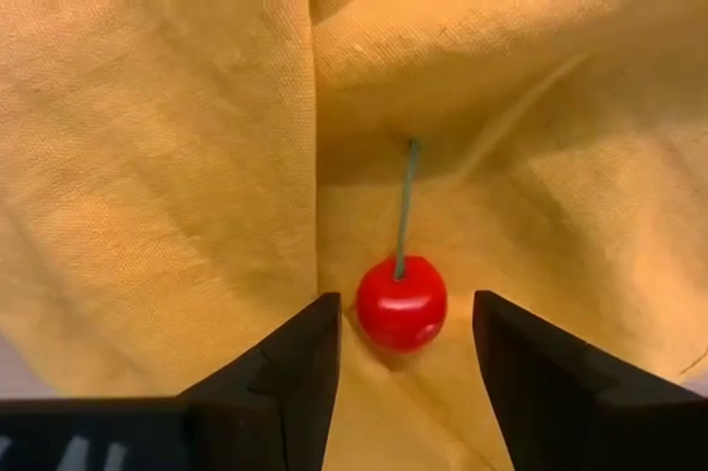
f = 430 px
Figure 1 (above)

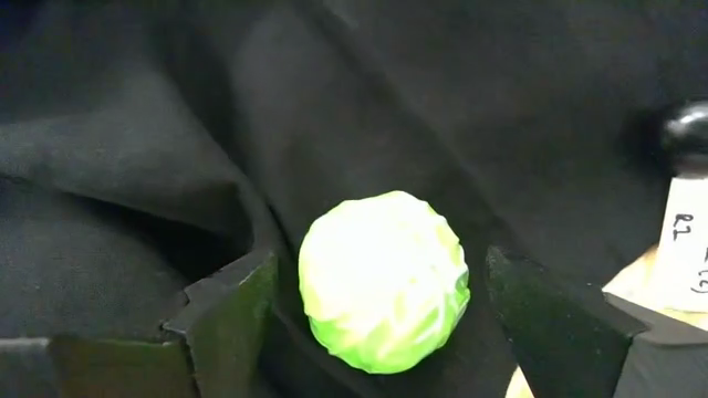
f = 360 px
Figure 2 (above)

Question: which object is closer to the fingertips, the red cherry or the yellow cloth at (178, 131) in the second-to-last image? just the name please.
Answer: red cherry

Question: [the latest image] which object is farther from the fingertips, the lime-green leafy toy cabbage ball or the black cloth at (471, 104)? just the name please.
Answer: black cloth

